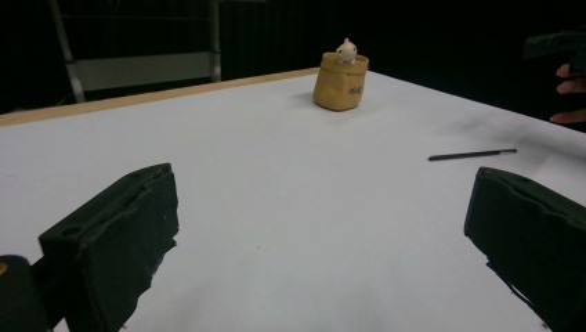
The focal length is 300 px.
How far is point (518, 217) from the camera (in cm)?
7.4
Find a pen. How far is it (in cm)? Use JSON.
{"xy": [469, 155], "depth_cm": 38.6}
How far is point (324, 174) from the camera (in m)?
0.315
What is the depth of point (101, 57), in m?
1.593
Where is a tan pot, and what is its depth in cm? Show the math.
Location: (339, 89)
Opposite edges: (334, 110), (344, 63)
Span in the image = sqrt((344 - 334)**2 + (110 - 63)**2) = 48 px
Physical span ~ 7.2 cm
Distance = focal length * physical span / span in the image = 300 * 7.2 / 48 = 45.0 cm
